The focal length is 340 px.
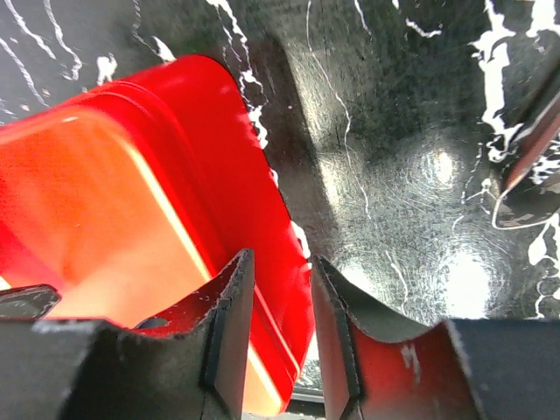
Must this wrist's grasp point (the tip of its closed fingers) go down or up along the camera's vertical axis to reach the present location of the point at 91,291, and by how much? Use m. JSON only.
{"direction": "down", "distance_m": 0.022}

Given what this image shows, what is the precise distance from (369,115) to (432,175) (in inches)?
1.61

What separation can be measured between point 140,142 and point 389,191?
4.58 inches

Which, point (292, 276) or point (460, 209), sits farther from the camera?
point (292, 276)

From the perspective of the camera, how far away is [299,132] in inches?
6.65

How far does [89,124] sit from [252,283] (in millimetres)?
83

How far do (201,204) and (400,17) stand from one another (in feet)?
0.34

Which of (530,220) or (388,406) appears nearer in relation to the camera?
(388,406)

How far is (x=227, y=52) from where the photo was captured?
0.16 m

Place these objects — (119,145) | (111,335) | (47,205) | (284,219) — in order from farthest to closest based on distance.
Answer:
1. (284,219)
2. (47,205)
3. (119,145)
4. (111,335)

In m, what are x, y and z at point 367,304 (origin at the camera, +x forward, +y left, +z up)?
(0.088, -0.021, -0.023)

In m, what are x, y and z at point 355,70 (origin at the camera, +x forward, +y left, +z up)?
(0.145, -0.031, 0.061)

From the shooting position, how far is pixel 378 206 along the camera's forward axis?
17.8cm

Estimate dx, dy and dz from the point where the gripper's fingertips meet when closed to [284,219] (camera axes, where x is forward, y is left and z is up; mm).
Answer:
(46, -3, 16)

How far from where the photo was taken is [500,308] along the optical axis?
188 mm

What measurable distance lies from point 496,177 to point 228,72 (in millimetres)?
131

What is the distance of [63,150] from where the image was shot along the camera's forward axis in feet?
0.41

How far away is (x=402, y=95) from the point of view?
0.14 metres

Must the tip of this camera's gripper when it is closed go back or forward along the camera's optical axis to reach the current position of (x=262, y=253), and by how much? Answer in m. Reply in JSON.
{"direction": "forward", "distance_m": 0.019}

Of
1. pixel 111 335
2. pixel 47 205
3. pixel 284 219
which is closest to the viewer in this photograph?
pixel 111 335

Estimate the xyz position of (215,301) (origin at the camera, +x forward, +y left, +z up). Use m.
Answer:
(0.090, 0.018, -0.023)

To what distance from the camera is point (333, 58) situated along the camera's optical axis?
14.5 cm

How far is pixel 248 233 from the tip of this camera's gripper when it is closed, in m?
0.02

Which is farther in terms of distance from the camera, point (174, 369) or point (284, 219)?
point (284, 219)

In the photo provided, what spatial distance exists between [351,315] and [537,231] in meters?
0.13

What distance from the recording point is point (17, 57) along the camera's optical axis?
20.1 cm

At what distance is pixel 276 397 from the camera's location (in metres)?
0.18
